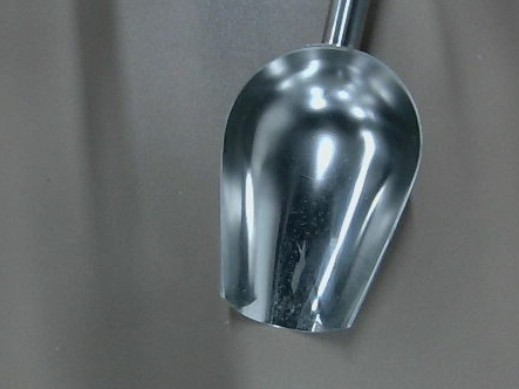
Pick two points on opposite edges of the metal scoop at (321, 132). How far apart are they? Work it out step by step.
Physical span: about 16.5 cm
Opposite edges: (311, 332), (328, 10)
Span in the image = sqrt((328 - 311)^2 + (332 - 10)^2) = 322 px
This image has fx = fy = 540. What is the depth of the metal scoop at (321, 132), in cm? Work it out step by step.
Depth = focal length * physical span / span in the image = 540 * 16.5 / 322 = 27.7 cm
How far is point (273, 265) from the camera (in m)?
0.286
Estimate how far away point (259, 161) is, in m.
0.281
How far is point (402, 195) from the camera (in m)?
0.271
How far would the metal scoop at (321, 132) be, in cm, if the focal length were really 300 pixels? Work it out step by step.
Depth = focal length * physical span / span in the image = 300 * 16.5 / 322 = 15.4 cm
